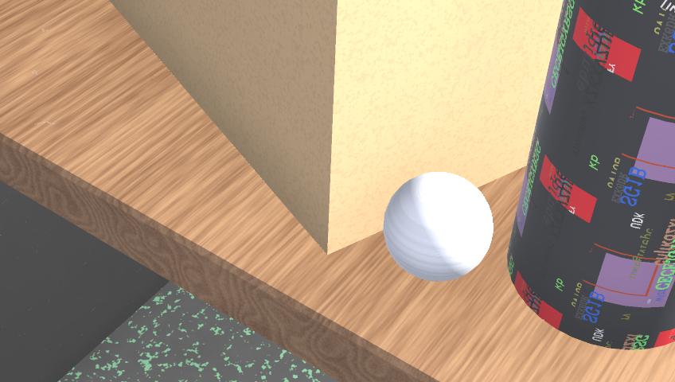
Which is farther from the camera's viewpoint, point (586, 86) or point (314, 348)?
point (314, 348)

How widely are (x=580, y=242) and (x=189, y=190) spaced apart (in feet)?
0.50

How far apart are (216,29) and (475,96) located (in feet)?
0.33

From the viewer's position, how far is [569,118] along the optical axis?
281 millimetres

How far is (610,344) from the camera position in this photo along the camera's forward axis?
321 millimetres

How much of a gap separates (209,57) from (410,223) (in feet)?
0.37

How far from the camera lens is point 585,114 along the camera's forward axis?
10.81 inches

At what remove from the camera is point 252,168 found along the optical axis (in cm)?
38.9

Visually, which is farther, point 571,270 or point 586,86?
point 571,270

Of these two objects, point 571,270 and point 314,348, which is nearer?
point 571,270

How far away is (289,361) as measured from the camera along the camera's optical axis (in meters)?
1.28

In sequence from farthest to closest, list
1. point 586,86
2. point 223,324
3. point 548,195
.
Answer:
point 223,324, point 548,195, point 586,86

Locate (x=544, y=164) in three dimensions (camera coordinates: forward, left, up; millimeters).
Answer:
(301, -63, 8)

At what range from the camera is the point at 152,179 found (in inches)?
15.04

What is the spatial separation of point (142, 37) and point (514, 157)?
0.18 m

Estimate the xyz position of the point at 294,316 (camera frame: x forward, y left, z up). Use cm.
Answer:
(34.3, 1.5, -4.3)

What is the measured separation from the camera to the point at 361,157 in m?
0.33

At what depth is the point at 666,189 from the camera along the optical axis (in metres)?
0.27

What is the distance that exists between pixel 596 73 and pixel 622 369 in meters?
0.11

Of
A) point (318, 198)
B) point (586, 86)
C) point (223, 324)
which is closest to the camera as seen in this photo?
point (586, 86)

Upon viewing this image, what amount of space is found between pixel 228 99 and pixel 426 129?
86mm

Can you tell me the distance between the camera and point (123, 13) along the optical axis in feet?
1.51

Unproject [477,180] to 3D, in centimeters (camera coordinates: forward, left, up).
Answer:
(38.2, -5.4, 0.4)
